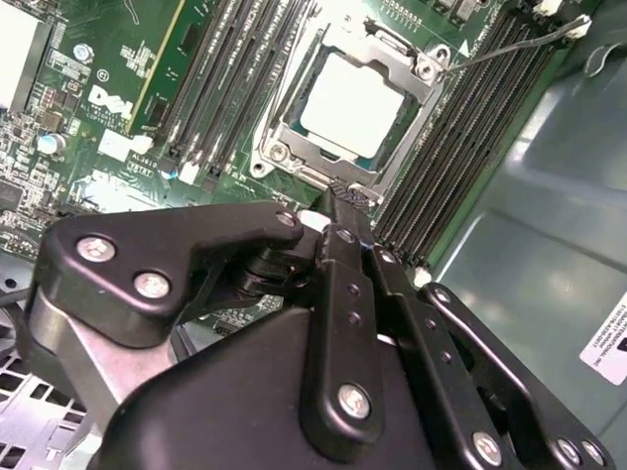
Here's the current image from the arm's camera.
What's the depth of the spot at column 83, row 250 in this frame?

66 millimetres

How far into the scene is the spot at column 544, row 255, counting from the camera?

172 millimetres

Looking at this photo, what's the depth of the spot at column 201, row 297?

97 millimetres

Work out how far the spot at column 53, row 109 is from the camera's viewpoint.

180 millimetres

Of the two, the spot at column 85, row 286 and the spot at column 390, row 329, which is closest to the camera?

the spot at column 85, row 286

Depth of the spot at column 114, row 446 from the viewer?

50 millimetres

